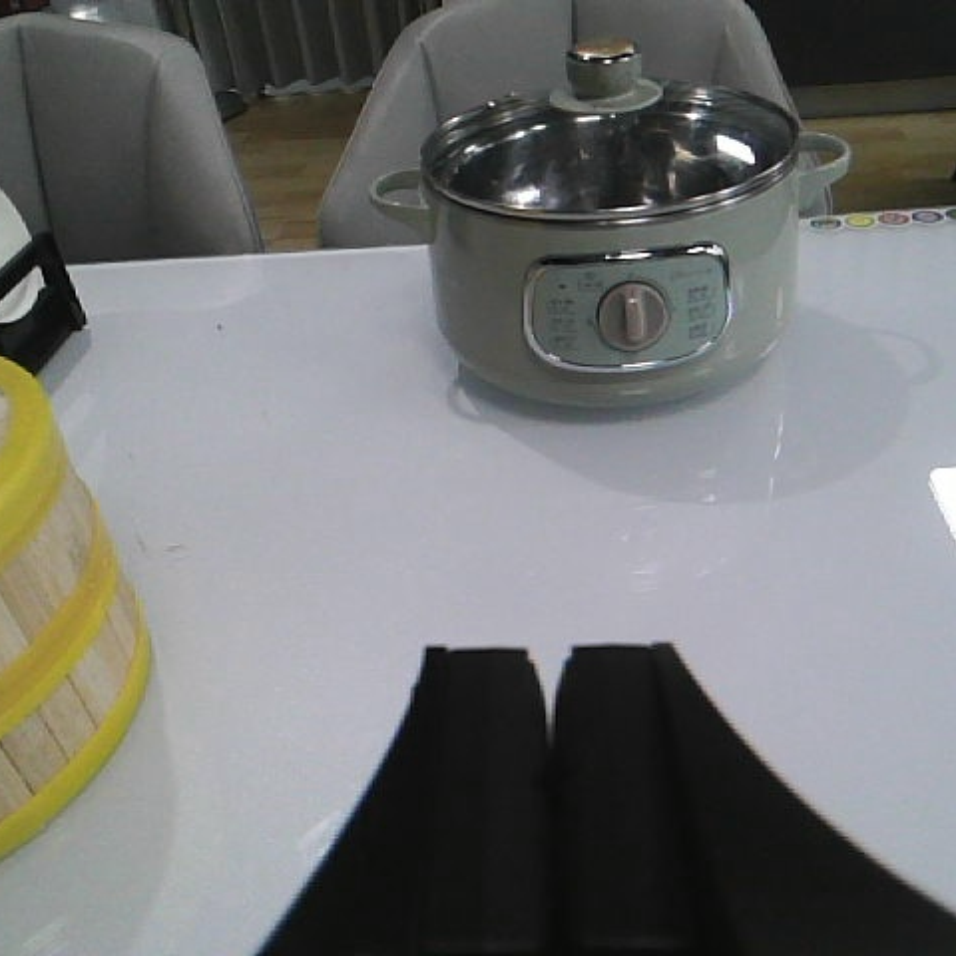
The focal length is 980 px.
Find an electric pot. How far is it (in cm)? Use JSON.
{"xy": [610, 239], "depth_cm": 53.4}
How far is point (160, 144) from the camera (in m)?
0.921
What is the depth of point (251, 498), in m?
0.582
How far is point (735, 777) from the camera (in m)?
0.088
